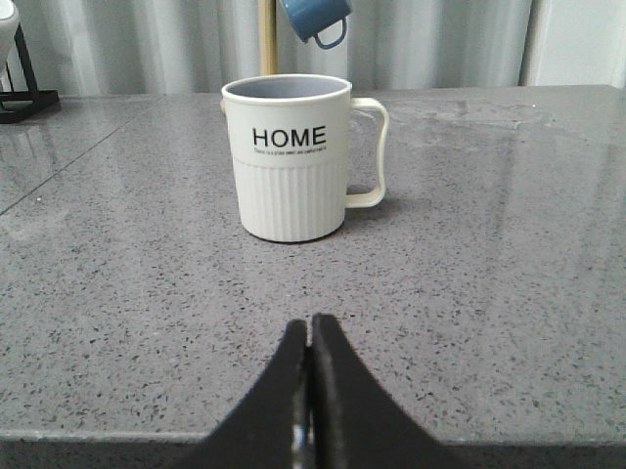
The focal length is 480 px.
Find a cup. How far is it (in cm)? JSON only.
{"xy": [291, 157], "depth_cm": 29.1}
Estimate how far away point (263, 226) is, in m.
0.320
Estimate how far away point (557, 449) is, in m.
0.183
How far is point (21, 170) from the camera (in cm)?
45.9
